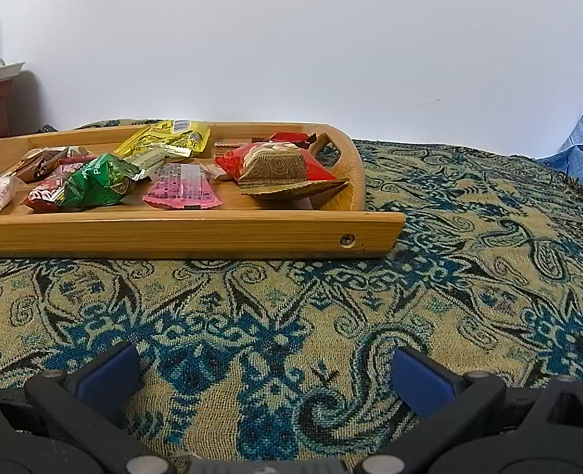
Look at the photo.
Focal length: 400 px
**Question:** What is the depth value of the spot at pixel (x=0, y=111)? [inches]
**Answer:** approx. 19.1 in

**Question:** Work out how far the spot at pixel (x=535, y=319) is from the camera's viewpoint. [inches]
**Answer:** approx. 7.1 in

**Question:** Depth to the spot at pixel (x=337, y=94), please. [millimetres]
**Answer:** approx. 585 mm

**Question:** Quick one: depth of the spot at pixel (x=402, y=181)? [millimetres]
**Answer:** approx. 350 mm

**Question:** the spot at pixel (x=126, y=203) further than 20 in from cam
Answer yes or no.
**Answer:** no

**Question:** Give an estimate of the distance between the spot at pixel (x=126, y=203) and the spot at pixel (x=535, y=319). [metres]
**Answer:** approx. 0.255 m

